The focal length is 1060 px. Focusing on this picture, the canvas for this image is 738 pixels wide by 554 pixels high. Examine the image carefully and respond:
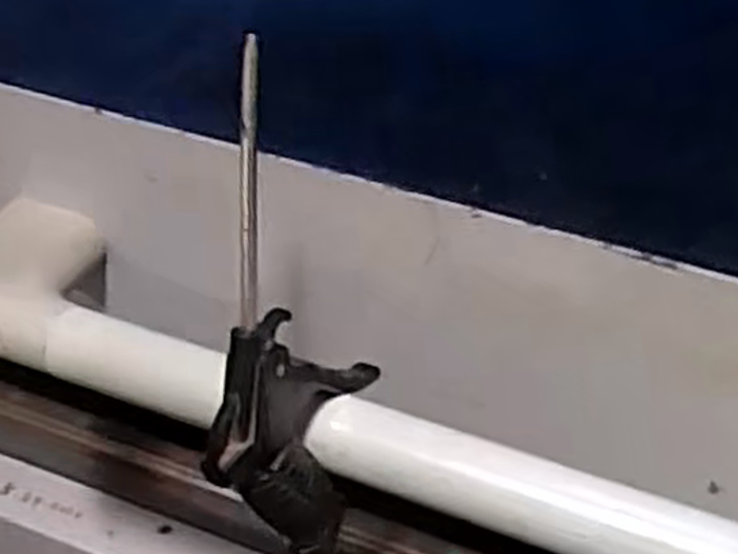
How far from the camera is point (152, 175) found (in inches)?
19.90

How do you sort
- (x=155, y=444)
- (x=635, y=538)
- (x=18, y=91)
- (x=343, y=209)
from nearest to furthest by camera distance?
1. (x=635, y=538)
2. (x=343, y=209)
3. (x=18, y=91)
4. (x=155, y=444)

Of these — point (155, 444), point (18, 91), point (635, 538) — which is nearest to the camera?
point (635, 538)

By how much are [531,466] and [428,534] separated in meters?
0.323

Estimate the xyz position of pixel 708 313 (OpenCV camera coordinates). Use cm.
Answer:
(13.5, 1.5, 42.5)

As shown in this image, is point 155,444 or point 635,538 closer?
point 635,538

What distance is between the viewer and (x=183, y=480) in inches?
30.93

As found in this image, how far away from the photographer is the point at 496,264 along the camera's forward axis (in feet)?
1.469

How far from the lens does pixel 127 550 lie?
2.484 ft

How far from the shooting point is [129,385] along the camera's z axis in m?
0.468

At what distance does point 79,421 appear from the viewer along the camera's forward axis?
0.809 meters

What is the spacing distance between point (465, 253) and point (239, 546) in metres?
0.393

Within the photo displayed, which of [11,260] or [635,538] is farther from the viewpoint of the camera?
[11,260]

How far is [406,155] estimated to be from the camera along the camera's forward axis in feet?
1.764

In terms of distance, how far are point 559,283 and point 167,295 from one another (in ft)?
0.694

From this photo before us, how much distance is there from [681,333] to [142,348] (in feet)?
0.759

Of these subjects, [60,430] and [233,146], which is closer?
[233,146]

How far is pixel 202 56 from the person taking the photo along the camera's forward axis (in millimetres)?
440

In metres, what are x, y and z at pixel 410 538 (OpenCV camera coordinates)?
(0.029, 0.181, 0.734)

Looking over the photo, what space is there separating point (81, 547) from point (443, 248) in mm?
438

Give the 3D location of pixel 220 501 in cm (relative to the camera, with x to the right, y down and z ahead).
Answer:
(-10.9, 16.5, 77.5)

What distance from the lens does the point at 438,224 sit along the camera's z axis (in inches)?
17.77

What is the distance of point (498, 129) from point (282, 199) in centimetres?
12.2
